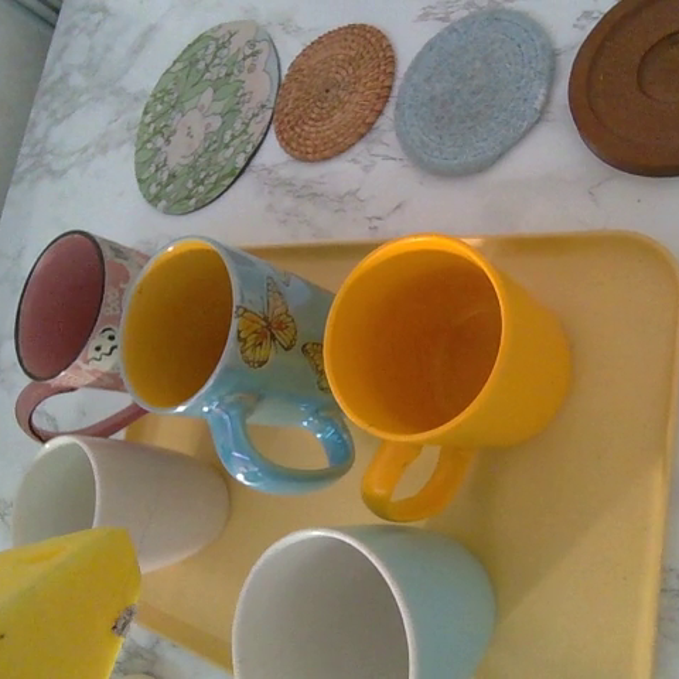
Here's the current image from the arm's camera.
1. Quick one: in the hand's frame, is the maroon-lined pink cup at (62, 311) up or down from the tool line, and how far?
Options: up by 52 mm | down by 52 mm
down by 52 mm
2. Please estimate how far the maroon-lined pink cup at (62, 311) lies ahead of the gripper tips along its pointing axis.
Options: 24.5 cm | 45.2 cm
24.5 cm
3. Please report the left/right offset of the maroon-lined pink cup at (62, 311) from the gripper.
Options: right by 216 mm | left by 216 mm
left by 216 mm
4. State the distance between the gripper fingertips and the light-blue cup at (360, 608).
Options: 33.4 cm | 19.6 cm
19.6 cm
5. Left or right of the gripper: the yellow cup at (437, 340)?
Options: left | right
right
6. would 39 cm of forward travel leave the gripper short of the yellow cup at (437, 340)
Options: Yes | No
No
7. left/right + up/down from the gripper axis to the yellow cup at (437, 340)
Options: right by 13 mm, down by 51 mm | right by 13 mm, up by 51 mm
right by 13 mm, down by 51 mm
